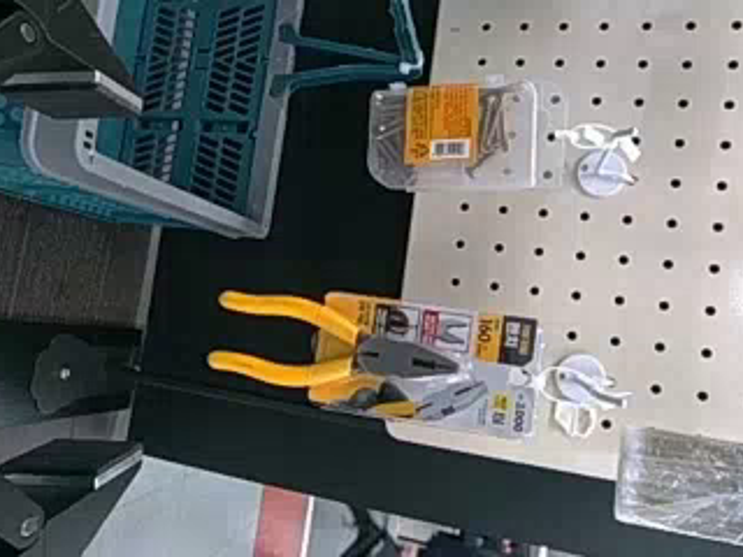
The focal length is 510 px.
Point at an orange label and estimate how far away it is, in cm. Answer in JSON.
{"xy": [444, 107], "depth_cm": 36.9}
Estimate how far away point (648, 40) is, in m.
0.35
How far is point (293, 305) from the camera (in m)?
0.29
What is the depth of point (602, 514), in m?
0.36
